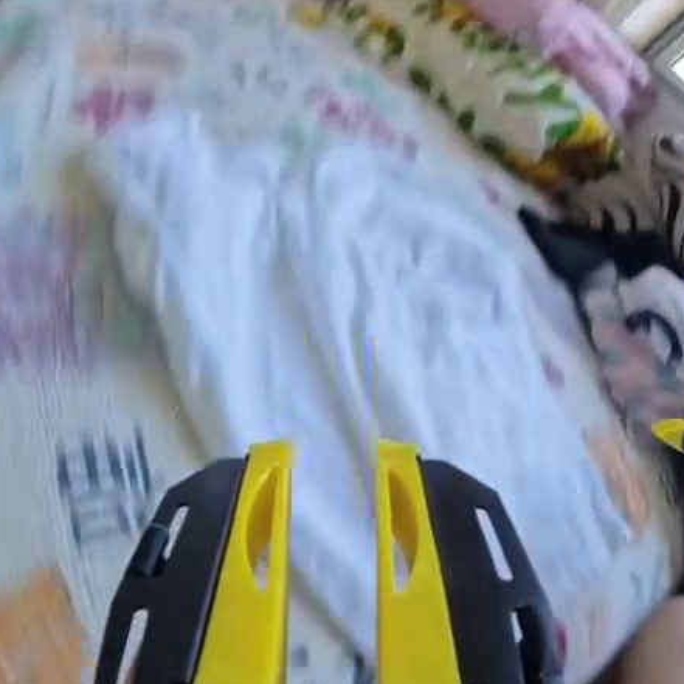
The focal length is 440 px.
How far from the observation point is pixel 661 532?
1.975 ft

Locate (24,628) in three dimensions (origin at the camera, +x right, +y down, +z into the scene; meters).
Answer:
(-0.200, 0.165, 0.185)

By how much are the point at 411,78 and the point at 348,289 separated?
1143mm

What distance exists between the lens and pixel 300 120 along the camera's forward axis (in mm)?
721

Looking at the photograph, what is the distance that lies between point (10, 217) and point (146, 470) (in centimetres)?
29.0

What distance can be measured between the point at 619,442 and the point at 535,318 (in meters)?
0.267

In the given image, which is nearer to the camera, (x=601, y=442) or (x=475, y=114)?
(x=601, y=442)

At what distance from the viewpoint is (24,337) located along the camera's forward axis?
0.295 m

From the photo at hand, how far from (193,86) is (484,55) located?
39.62 inches

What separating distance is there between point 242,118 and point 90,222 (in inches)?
13.84

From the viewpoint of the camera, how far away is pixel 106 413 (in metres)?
0.295

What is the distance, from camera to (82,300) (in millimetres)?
339

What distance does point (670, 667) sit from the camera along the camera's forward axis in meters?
0.403

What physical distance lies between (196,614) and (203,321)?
1.127 feet

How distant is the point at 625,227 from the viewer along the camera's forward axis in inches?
44.54

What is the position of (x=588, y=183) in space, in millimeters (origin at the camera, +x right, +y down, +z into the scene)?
(799, -553, 1285)

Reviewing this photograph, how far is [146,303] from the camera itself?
1.210 ft

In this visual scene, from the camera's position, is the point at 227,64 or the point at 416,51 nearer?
the point at 227,64

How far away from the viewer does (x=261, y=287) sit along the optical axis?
0.444 meters

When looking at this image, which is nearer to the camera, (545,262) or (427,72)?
(545,262)

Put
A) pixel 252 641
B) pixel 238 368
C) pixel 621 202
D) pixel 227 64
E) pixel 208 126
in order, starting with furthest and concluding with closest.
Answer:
1. pixel 621 202
2. pixel 227 64
3. pixel 208 126
4. pixel 238 368
5. pixel 252 641

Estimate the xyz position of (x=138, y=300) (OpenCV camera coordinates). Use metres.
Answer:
(-0.179, -0.042, 0.367)

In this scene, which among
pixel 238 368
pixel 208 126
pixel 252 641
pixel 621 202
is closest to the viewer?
pixel 252 641
